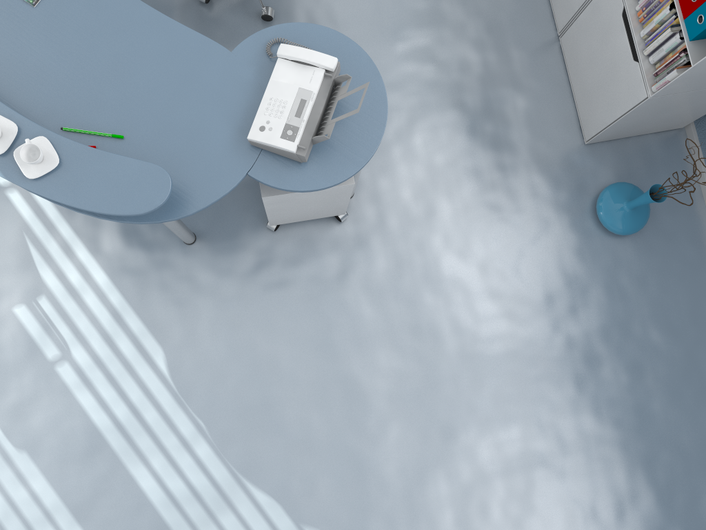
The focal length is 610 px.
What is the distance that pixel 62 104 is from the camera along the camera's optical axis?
2.09m

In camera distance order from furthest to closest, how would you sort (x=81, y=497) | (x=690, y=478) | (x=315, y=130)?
1. (x=690, y=478)
2. (x=81, y=497)
3. (x=315, y=130)

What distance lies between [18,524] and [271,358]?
127cm

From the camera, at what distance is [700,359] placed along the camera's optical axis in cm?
294

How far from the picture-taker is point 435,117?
2.99m

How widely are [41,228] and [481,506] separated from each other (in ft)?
7.74

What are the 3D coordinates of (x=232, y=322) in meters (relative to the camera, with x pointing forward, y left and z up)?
(2.78, 0.55, -0.26)

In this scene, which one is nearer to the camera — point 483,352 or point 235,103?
point 235,103

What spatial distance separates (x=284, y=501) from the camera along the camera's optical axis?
270 cm

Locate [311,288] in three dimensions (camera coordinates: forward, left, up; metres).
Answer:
(2.83, 0.19, -0.11)

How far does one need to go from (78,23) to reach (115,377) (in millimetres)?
1460

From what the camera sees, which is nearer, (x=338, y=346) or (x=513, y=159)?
(x=338, y=346)

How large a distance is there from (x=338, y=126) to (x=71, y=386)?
166cm

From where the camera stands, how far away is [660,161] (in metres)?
3.05

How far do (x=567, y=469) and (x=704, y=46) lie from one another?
6.09ft

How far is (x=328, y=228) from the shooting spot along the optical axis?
2877 mm

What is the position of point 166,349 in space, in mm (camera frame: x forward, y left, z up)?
(2745, 837, -379)

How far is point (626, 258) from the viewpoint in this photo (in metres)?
2.97

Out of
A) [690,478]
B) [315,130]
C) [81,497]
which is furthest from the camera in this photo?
[690,478]

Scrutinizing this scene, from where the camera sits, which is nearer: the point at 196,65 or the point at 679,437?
the point at 196,65

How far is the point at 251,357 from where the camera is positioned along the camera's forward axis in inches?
109

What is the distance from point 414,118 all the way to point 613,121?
2.98 feet

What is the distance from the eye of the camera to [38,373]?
2.69 meters
